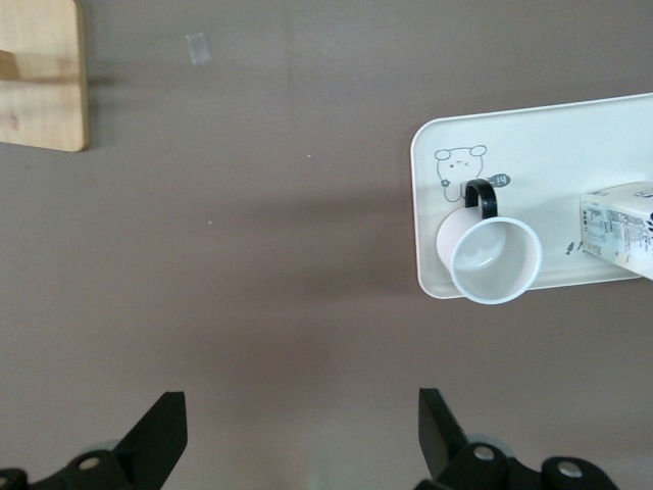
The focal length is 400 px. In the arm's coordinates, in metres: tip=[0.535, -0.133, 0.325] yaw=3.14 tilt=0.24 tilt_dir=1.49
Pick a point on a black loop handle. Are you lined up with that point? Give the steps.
Black loop handle: pixel (480, 189)
Going straight down, the gripper lands at: (325, 213)
Gap right in the image ≈ 0.160 m
Gap up in the image ≈ 0.037 m
Image right, in the arm's axes = (cos(yaw), sin(yaw)) = (cos(3.14), sin(3.14)) = (-1.000, 0.002)
Image up, in the arm's axes = (-sin(yaw), cos(yaw)) = (-0.002, -1.000)
Move = gap right × image right + gap up × image up = 0.160 × (-1.000, 0.002) + 0.037 × (-0.002, -1.000) = (-0.160, -0.037) m
Goal = tip + move = (0.535, -0.133) + (-0.160, -0.037) = (0.375, -0.170) m
Distance to move = √((-0.160)² + (-0.037)²) = 0.164 m
Lined up (within 0.02 m)? 0.164 ≥ 0.02, so no
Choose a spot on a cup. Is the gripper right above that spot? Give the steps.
Cup: pixel (491, 252)
Going straight down, the gripper lands at: (325, 213)
Gap right in the image ≈ 0.205 m
Gap up in the image ≈ -0.054 m
Image right, in the arm's axes = (cos(yaw), sin(yaw)) = (cos(3.14), sin(3.14)) = (-1.000, 0.002)
Image up, in the arm's axes = (-sin(yaw), cos(yaw)) = (-0.002, -1.000)
Move = gap right × image right + gap up × image up = 0.205 × (-1.000, 0.002) + (-0.054) × (-0.002, -1.000) = (-0.205, 0.054) m
Goal = tip + move = (0.535, -0.133) + (-0.205, 0.054) = (0.330, -0.079) m
Distance to move = √((-0.205)² + 0.054²) = 0.212 m
Lined up (within 0.02 m)? 0.212 ≥ 0.02, so no
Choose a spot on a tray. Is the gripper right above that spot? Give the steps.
Tray: pixel (543, 157)
Going straight down, the gripper lands at: (325, 213)
Gap right in the image ≈ 0.253 m
Gap up in the image ≈ 0.061 m
Image right, in the arm's axes = (cos(yaw), sin(yaw)) = (cos(3.14), sin(3.14)) = (-1.000, 0.002)
Image up, in the arm's axes = (-sin(yaw), cos(yaw)) = (-0.002, -1.000)
Move = gap right × image right + gap up × image up = 0.253 × (-1.000, 0.002) + 0.061 × (-0.002, -1.000) = (-0.253, -0.060) m
Goal = tip + move = (0.535, -0.133) + (-0.253, -0.060) = (0.282, -0.193) m
Distance to move = √((-0.253)² + (-0.060)²) = 0.260 m
Lined up (within 0.02 m)? 0.260 ≥ 0.02, so no
